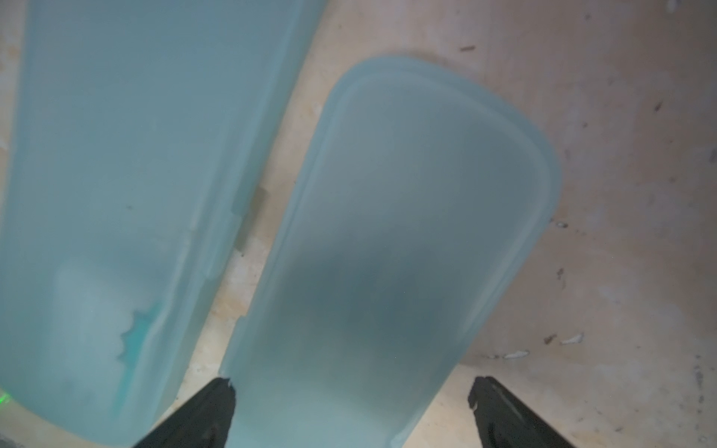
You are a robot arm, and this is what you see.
From point (617,84), how far is the neighbour at (116,194)?
A) 32 centimeters
B) 18 centimeters
Answer: B
Say the depth of point (276,240).
A) 17 centimeters
B) 29 centimeters
C) 50 centimeters
D) 10 centimeters
Answer: D
What is the depth value of the neighbour at (116,194)?
A) 28 centimeters
B) 49 centimeters
C) 10 centimeters
D) 17 centimeters
Answer: C
If I'm looking through this camera, how far away is point (624,210)?
A) 9 centimeters
B) 13 centimeters
Answer: A
I want to know how far point (617,84) is from the camera.
A) 21 centimeters
B) 34 centimeters
C) 8 centimeters
D) 13 centimeters
Answer: C
